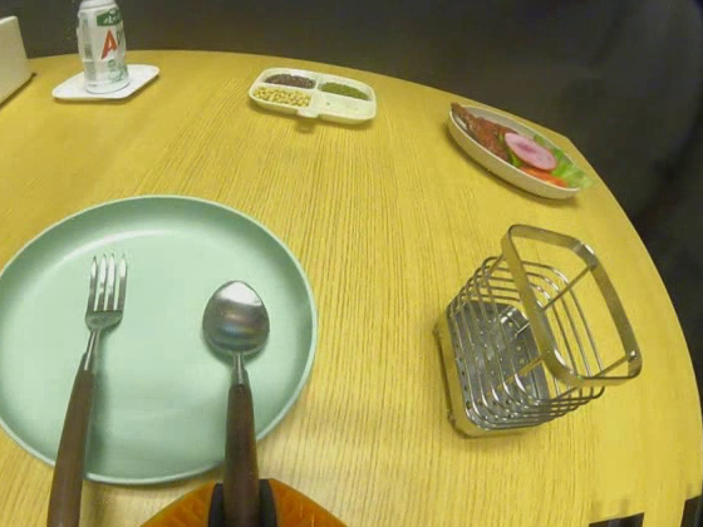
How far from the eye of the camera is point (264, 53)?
0.630m

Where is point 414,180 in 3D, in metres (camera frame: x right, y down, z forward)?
(0.068, -0.098, 0.414)

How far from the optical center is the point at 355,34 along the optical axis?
598 mm

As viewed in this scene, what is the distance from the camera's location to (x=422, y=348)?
0.884ft

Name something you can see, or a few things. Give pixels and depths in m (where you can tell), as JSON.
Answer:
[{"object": "wire cutlery holder", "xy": [532, 346]}, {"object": "spoon", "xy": [237, 345], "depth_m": 0.218}, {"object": "coaster", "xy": [138, 78], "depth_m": 0.467}, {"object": "fork", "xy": [87, 390], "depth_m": 0.161}, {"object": "pale green plate", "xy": [162, 408], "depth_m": 0.192}, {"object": "divided snack tray", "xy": [310, 95], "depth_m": 0.476}]

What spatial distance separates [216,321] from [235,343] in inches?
0.70

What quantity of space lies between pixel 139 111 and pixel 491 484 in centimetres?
54.0

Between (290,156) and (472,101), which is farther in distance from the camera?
(472,101)

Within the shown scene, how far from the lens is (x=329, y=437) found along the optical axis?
21.0 cm

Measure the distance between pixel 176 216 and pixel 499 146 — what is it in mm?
398

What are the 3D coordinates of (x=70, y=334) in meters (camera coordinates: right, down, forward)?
(-0.169, 0.046, 0.204)

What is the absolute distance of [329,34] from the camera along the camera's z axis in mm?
600

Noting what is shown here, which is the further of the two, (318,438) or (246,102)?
(246,102)

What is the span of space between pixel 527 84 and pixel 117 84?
0.664 metres

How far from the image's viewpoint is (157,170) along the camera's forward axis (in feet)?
1.118

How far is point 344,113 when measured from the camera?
1.494 feet

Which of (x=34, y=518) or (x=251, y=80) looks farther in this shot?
(x=251, y=80)

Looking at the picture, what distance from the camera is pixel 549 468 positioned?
8.93 inches
